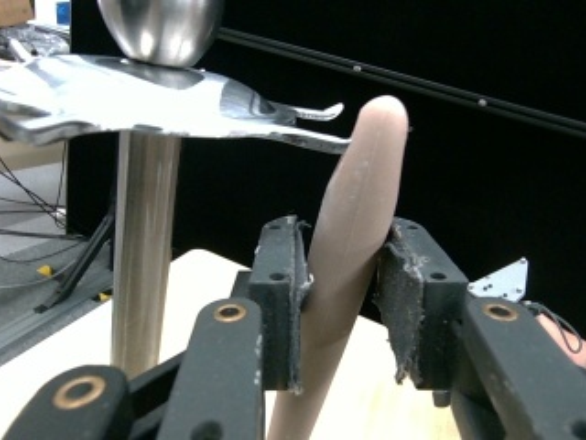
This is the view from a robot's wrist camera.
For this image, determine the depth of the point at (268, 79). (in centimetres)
Roughly 128.1 cm from the viewpoint.

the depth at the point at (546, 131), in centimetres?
That's 98.4 cm.

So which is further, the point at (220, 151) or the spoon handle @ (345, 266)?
Farther: the point at (220, 151)

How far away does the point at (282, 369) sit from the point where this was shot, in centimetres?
I'd say 7.7 cm.

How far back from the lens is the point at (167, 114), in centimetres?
Close to 9.9 cm.

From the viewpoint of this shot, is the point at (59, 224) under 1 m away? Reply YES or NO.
NO

